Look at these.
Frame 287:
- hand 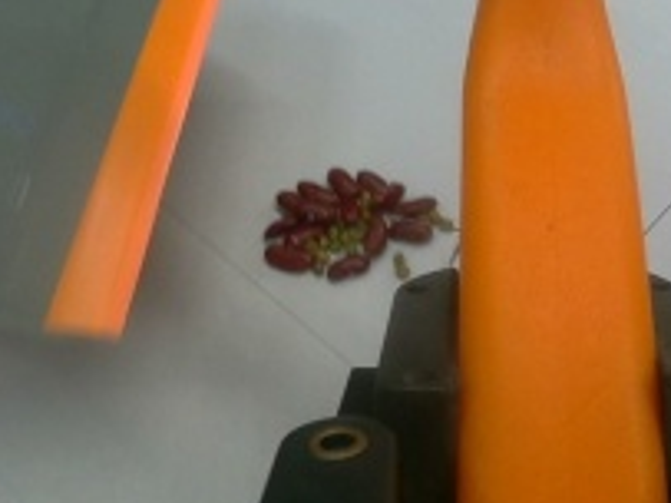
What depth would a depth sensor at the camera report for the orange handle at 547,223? 3.5 in or so.
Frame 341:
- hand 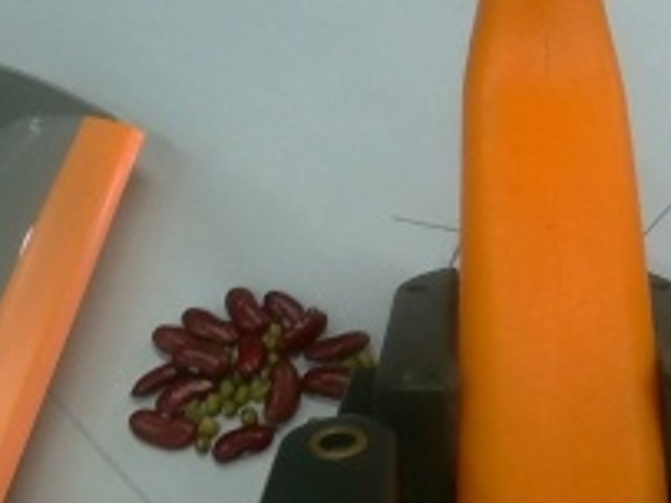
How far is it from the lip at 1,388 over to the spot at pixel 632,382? Roughly 6.3 in.
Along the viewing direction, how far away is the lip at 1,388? I'd estimate 7.4 in.
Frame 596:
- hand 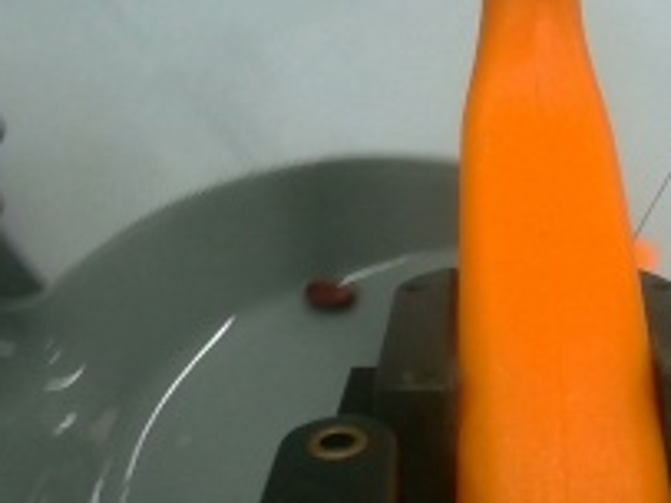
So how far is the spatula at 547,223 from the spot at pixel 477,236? Best guess: 0.4 in.
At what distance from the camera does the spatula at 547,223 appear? About 3.6 in from the camera.
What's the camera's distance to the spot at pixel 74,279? Somewhere near 8.1 in.
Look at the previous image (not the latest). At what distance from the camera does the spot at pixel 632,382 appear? Estimated at 3.0 in.
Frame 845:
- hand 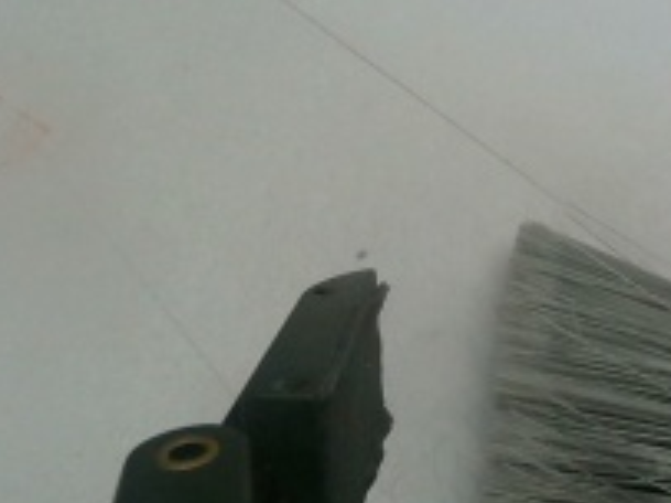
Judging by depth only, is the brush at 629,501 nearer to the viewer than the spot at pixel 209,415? Yes
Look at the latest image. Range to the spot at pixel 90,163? Looks like 8.7 in.
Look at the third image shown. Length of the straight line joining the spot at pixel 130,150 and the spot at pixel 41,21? I get 4.9 in.
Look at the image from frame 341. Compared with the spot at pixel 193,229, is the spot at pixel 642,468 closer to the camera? Yes
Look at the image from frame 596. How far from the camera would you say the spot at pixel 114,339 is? I'd estimate 8.5 in.
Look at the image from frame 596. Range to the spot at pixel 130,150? Its depth is about 11.8 in.
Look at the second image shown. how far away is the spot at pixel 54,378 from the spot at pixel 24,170 That's roughly 3.1 in.
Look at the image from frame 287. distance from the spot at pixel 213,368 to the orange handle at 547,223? It comes to 6.4 in.
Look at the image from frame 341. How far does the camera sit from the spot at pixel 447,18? I'd say 10.8 in.
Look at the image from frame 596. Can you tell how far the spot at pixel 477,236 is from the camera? Close to 3.7 in.
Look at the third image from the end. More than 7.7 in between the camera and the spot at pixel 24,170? Yes
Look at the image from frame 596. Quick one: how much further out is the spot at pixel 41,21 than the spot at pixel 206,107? That's about 2.9 in.
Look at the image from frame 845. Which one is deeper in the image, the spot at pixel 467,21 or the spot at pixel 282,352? The spot at pixel 467,21 lies farther out.
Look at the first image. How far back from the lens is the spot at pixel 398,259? Somewhere near 9.8 in.
